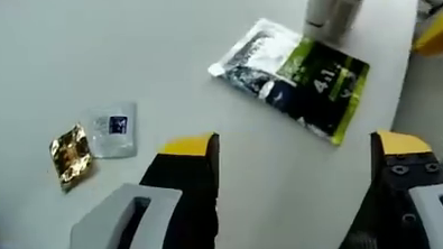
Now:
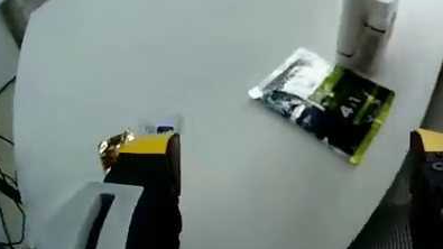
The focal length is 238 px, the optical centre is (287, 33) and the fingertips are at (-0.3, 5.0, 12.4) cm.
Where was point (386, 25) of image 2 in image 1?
out of view
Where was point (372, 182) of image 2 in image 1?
[357, 164]
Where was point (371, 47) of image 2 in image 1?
[343, 16]
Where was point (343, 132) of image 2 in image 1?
[320, 110]
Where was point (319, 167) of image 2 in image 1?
[295, 150]
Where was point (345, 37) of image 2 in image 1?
[317, 6]
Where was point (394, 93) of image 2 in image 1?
[368, 65]
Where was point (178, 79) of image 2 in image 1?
[130, 60]
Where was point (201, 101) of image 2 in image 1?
[156, 84]
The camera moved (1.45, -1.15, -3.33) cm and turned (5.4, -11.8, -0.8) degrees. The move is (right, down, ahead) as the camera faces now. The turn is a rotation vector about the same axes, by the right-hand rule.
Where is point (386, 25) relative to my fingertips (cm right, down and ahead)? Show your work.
Same point in image 1: out of view, so can't triangulate
Depth by eye ~ 26.8 cm
Right of the camera ~ 11.9 cm
Down from the camera ~ -1.0 cm
From the fingertips = (right, down, depth) - fingertips = (11.9, -1.0, 26.8) - (-0.3, 5.0, 12.4) = (12.2, -6.0, 14.4) cm
Between the fingers? no
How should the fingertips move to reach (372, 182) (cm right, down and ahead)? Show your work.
Same point in image 1: (357, 164)
Lens distortion: too large to triangulate
Depth by eye ~ 20.3 cm
Right of the camera ~ 9.0 cm
Down from the camera ~ 15.7 cm
From the fingertips = (right, down, depth) - fingertips = (9.0, 15.7, 20.3) - (-0.3, 5.0, 12.4) = (9.3, 10.7, 7.9) cm
Between the fingers? no
